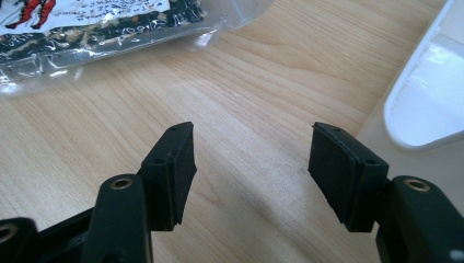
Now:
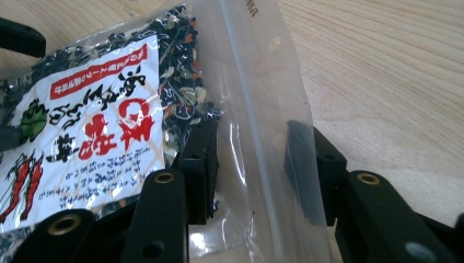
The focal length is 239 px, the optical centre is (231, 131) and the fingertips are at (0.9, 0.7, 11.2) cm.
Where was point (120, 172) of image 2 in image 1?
[132, 5]
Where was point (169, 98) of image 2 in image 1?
out of view
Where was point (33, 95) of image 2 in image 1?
out of view
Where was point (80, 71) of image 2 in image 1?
out of view
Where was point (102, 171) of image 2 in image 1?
[117, 3]
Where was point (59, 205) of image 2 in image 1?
[76, 19]
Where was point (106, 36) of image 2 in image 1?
out of view
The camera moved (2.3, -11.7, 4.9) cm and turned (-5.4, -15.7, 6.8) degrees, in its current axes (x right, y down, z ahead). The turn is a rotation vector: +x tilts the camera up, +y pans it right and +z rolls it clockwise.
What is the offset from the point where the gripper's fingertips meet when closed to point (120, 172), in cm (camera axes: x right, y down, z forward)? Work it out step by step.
Same point in image 1: (132, 5)
Lens distortion: small
Corrected for the turn = (132, 5) rotated by (5.4, 15.7, -6.8) degrees = (185, -5)
Shift in y = -5 - 172 = -177 px
Pixels from centre = -5 - 131 = -136 px
Depth = (focal length · move down - pixels from centre · move ahead) / shift = (239 · (-11.7) - (-136) · 4.9) / (-177) = (-2796.3 - (-666.4)) / (-177) = -2129.9 / (-177) = 12.0 cm
Right of the camera = (x - centre x) · depth / focal length = (120 - 231) · 12.0 / 239 = -5.6 cm
Down from the camera = (y - centre y) · depth / focal length = (172 - 131) · 12.0 / 239 = 2.1 cm
From the fingertips = (right, down, depth) - fingertips = (-5.6, 2.1, 12.0) - (0.9, 0.7, 11.2) = (-6.5, 1.4, 0.8) cm
Between the fingers? no
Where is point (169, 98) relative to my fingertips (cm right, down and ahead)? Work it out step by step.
Same point in image 1: out of view, so can't triangulate
Estimated depth ≈ 13.1 cm
Right of the camera = (x - centre x) · depth / focal length = (169 - 231) · 13.1 / 239 = -3.4 cm
Down from the camera = (y - centre y) · depth / focal length = (98 - 131) · 13.1 / 239 = -1.8 cm
From the fingertips = (right, down, depth) - fingertips = (-3.4, -1.8, 13.1) - (0.9, 0.7, 11.2) = (-4.3, -2.5, 1.9) cm
Between the fingers? no
